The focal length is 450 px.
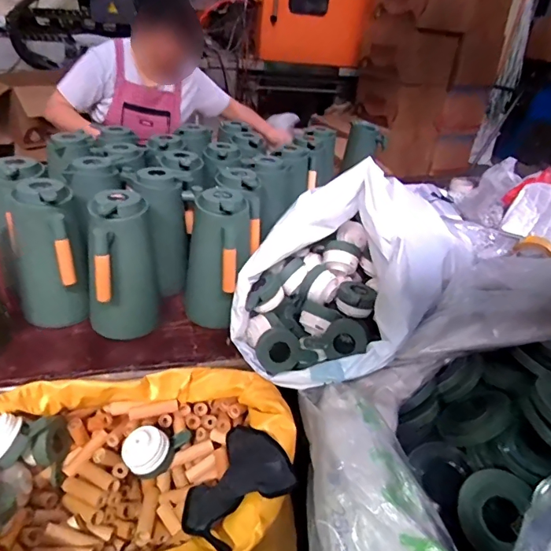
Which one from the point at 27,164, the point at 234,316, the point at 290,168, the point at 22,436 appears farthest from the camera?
the point at 290,168

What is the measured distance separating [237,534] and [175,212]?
0.593 meters

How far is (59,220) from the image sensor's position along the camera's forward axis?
0.735 m

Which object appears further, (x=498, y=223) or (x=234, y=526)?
(x=498, y=223)

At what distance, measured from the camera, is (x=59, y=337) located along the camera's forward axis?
2.673 ft

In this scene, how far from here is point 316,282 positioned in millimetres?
834

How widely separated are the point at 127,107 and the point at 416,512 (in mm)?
1660

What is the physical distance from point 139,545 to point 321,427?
1.018 ft

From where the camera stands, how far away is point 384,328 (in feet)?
2.347

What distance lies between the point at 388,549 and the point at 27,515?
0.518 meters

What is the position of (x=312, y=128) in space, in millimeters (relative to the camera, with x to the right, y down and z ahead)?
(118, -463, 1416)

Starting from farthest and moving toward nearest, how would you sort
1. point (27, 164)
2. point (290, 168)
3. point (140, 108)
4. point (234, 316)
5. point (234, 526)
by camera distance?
point (140, 108) → point (290, 168) → point (27, 164) → point (234, 316) → point (234, 526)

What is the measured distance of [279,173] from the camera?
41.27 inches

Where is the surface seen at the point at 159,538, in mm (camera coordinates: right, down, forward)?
(-168, 382, 651)

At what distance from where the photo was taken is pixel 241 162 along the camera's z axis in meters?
1.047

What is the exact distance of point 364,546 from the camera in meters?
0.554

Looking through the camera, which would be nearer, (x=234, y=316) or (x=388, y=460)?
(x=388, y=460)

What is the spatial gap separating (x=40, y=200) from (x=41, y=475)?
43.3 centimetres

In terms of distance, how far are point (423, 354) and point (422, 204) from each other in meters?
0.323

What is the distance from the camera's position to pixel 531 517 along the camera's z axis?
534 mm

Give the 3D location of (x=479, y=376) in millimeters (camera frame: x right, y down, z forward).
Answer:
(382, 189, 840)

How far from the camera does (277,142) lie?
1.993 metres

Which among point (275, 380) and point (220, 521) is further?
point (275, 380)
